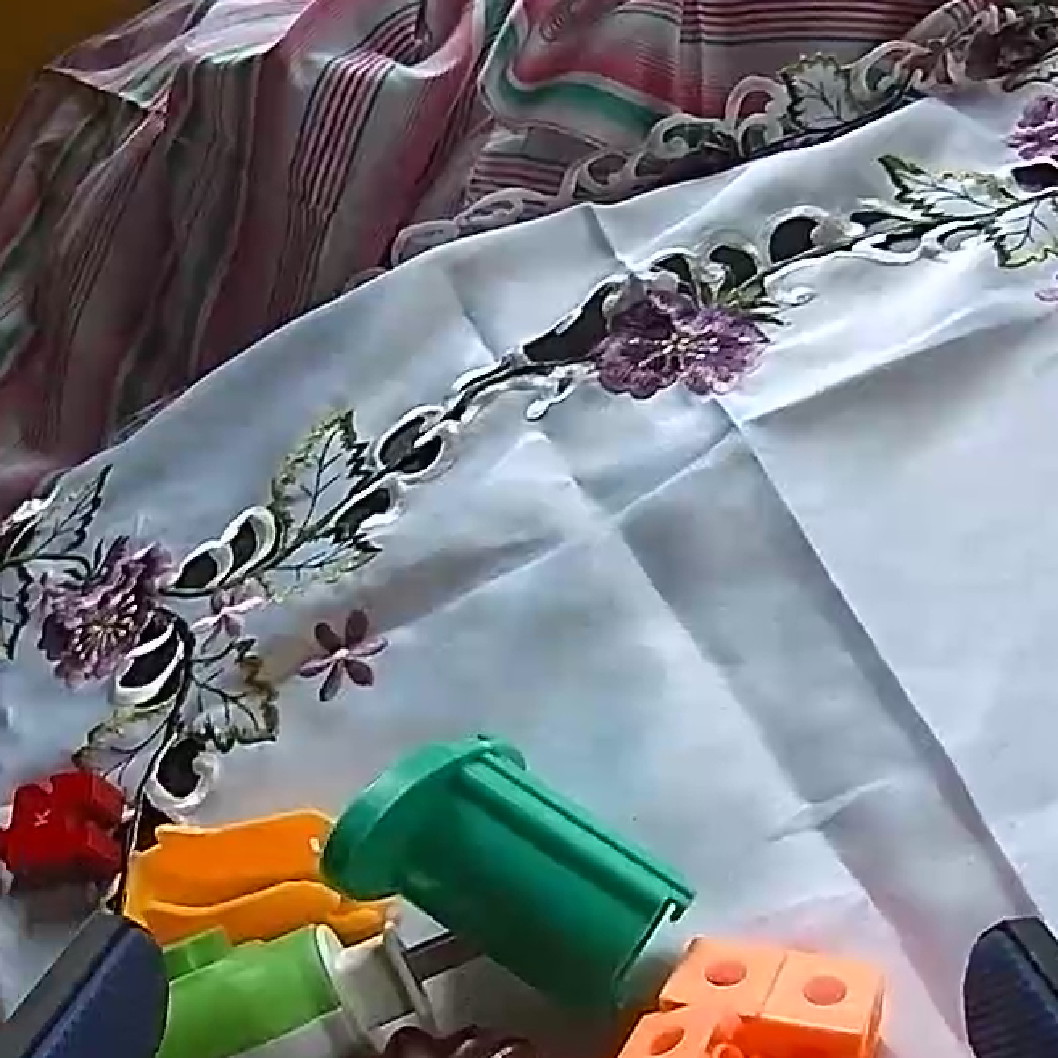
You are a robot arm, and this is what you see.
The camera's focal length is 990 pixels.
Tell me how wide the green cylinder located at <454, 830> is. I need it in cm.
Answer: I'd estimate 3.5 cm.
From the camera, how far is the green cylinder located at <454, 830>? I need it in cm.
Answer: That's 19.2 cm.
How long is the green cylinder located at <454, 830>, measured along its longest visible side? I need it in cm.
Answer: That's around 6.1 cm.
